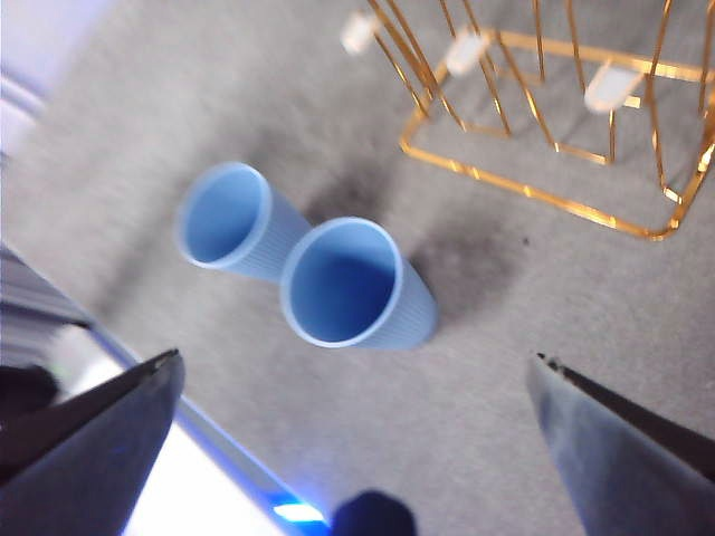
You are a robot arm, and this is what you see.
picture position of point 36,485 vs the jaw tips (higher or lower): lower
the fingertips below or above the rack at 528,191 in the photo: below
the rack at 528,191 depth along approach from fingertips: 26.1 centimetres
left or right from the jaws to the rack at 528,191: right
